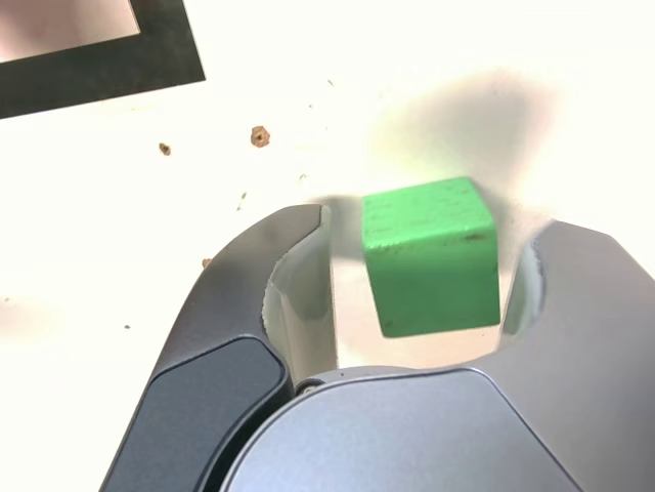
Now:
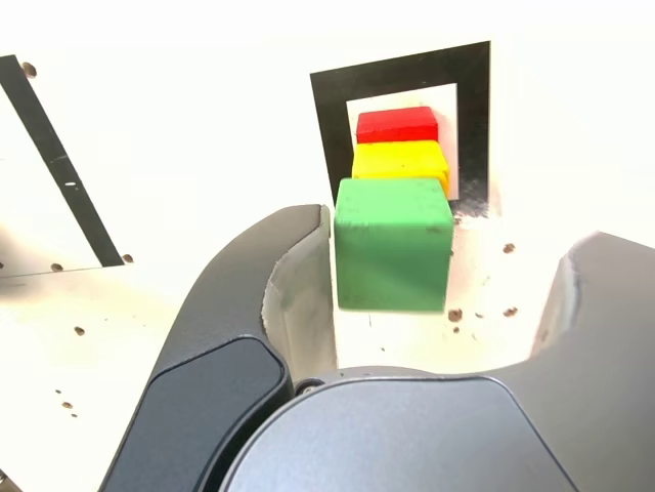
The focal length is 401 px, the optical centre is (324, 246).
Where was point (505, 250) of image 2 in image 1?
[254, 140]
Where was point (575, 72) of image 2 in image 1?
out of view
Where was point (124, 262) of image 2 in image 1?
out of view
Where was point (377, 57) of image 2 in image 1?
out of view
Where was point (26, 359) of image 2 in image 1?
out of view
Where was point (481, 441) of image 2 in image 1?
on the gripper
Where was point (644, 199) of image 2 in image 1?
[473, 20]
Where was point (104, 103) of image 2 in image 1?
out of view
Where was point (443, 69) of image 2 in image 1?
out of view
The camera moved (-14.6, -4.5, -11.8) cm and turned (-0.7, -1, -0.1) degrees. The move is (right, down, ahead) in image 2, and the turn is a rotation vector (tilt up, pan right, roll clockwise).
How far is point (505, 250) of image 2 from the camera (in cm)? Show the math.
Same point in image 1: (254, 140)
Lens distortion: small
With the camera's turn undone = (254, 140) rotated by (0.7, 1, 0.1) degrees = (261, 135)
Disparity in x = 261 − 505 = -244 px
Pixels from centre = 261 − 324 = -63 px
Depth = (focal length × move right − pixels from centre × move ahead) / disparity = (401 × (-14.6) − (-63) × (-11.8)) / (-244) = (-5854.6 − 743.4) / (-244) = -6598 / (-244) = 27.0 cm
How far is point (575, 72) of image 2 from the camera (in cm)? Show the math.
Same point in image 1: out of view, so can't triangulate
Estimated depth ≈ 21.1 cm
